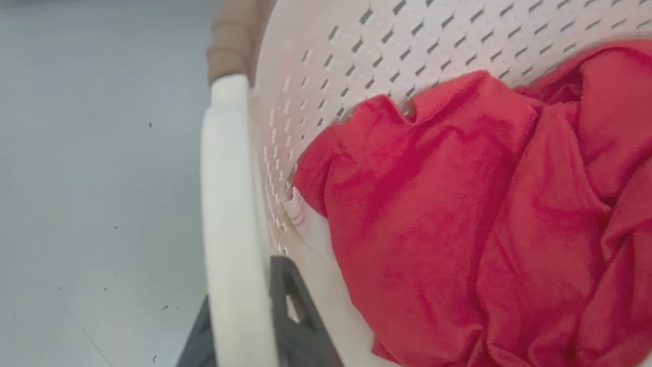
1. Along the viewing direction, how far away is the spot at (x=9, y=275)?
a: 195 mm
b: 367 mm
a
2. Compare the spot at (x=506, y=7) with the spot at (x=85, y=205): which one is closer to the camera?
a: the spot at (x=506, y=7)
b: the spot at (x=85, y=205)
a
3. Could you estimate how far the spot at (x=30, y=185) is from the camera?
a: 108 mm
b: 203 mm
b
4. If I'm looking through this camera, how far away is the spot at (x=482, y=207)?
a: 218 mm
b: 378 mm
a
